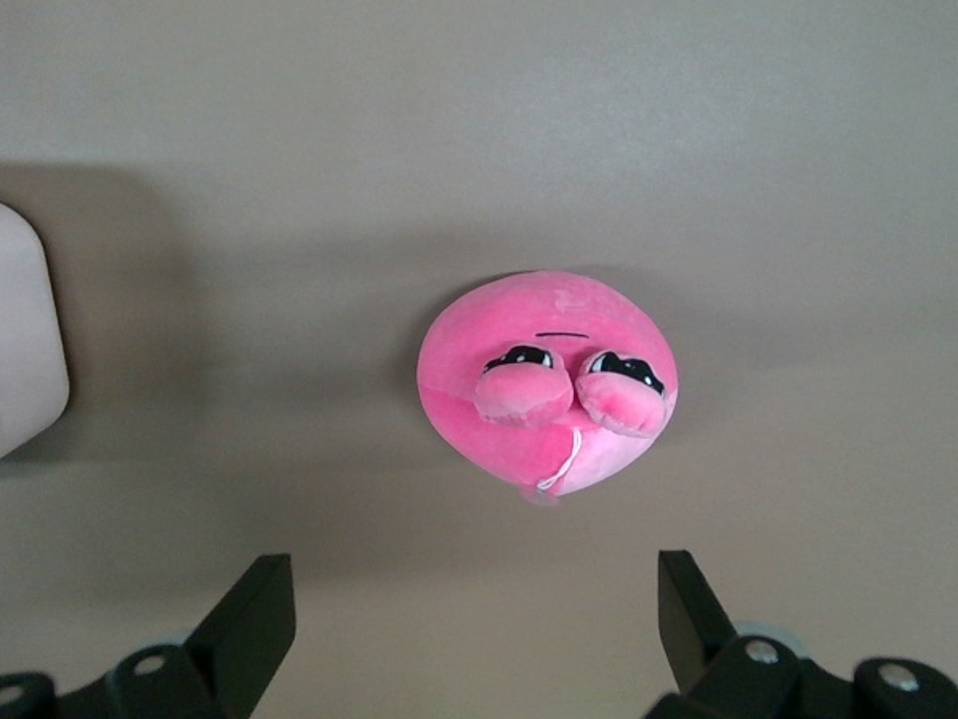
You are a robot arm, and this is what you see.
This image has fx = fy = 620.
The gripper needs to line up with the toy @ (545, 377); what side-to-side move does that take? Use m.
0.028 right
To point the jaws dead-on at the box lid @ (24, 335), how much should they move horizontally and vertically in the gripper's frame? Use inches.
13.5 left and 1.1 up
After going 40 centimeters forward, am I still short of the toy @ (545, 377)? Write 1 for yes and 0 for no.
0
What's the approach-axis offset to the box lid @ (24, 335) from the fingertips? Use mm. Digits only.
289
